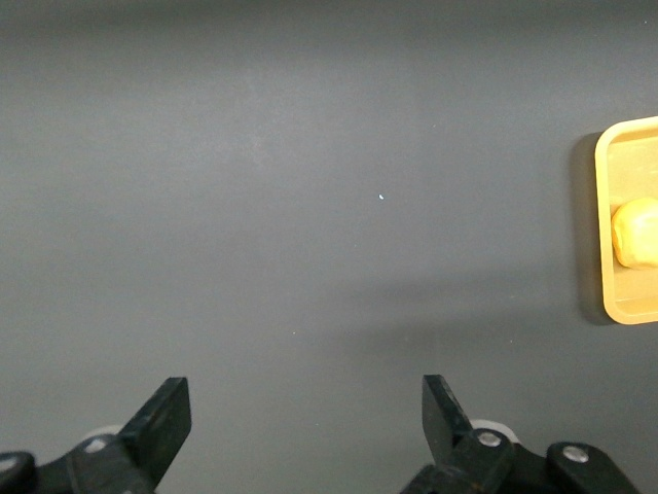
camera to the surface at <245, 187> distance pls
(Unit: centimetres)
Around 53.8 cm.
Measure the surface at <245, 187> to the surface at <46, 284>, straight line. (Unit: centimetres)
About 32.1 cm apart.
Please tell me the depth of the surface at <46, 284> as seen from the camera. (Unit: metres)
Its depth is about 0.565 m.
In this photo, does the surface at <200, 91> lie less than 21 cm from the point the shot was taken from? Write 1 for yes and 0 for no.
0
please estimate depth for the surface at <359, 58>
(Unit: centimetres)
Its depth is about 51.0 cm.
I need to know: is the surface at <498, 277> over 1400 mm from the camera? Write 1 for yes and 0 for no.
0
